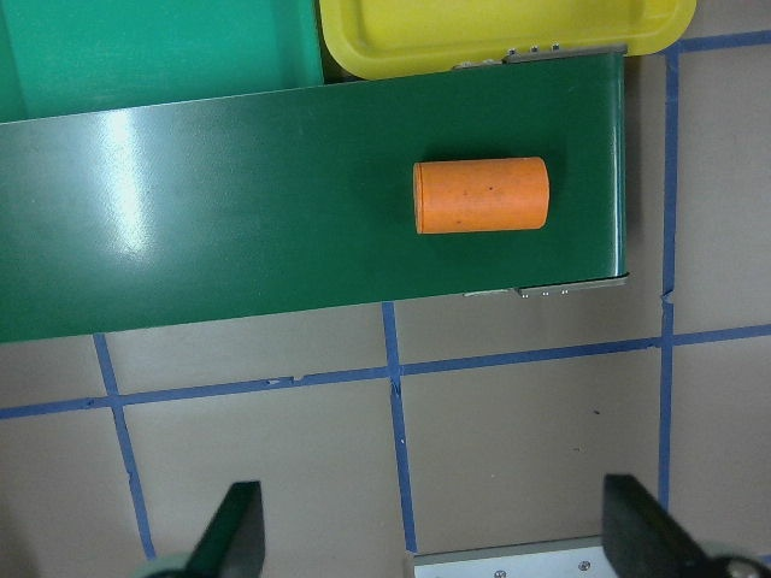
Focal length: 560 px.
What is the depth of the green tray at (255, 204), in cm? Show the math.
Actual size: about 14.5 cm
Edges: (299, 90), (323, 306)
Apparent size = sqrt((323 - 299)^2 + (306 - 90)^2) = 217 px
Distance = focal length * actual size / apparent size = 560 * 14.5 / 217 = 37.4 cm
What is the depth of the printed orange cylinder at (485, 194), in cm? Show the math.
Actual size: about 8.3 cm
Edges: (414, 198), (548, 192)
Apparent size = sqrt((548 - 414)^2 + (198 - 192)^2) = 134 px
Distance = focal length * actual size / apparent size = 560 * 8.3 / 134 = 34.7 cm
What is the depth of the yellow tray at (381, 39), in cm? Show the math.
Actual size: about 24.9 cm
Edges: (325, 39), (676, 39)
Apparent size = 676 - 325 = 351 px
Distance = focal length * actual size / apparent size = 560 * 24.9 / 351 = 39.7 cm
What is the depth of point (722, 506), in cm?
52.9
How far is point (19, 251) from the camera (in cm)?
38.7
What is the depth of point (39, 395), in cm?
48.7
